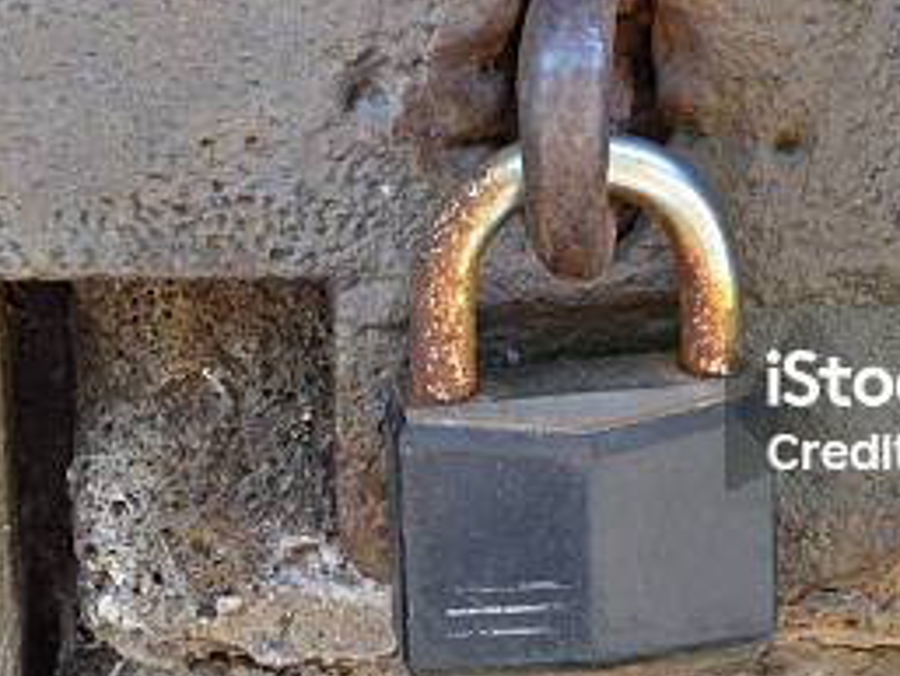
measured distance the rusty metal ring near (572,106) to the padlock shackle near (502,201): 2.4 cm
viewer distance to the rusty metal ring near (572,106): 41.0 cm
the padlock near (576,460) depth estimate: 42.4 cm
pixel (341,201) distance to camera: 44.9 cm
